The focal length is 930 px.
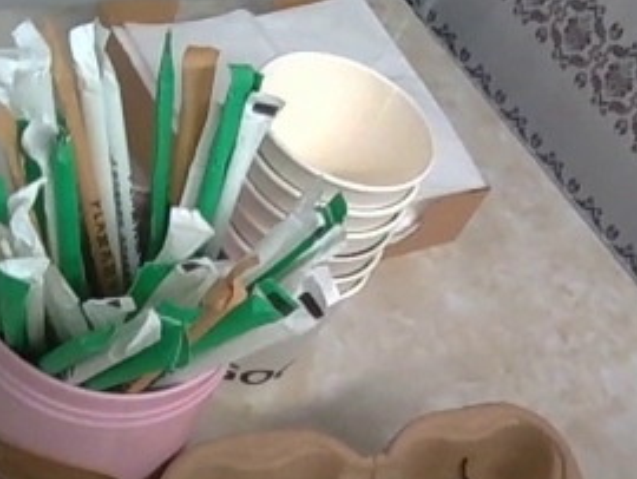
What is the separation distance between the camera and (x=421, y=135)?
0.452 m

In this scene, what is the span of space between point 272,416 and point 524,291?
0.250m

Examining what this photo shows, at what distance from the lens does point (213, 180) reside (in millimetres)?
382

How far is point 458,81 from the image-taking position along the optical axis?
851 mm

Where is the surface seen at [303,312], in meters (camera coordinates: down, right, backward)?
(0.025, -0.005, -0.318)

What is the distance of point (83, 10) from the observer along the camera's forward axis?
724 millimetres

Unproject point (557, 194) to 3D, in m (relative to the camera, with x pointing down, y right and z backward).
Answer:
(-0.039, 0.208, -0.798)

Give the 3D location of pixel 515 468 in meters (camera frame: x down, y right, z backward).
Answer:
(0.119, 0.103, -0.467)

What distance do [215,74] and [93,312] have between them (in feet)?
0.402

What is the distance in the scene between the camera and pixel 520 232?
744mm

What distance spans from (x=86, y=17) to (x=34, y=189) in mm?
449

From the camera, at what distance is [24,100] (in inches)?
12.69

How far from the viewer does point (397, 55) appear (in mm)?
724

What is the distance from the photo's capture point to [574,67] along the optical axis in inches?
33.47

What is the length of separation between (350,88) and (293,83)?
0.100ft

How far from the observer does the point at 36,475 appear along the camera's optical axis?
383mm

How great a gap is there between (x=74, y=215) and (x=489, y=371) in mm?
370

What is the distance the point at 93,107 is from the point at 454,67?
54.2 centimetres
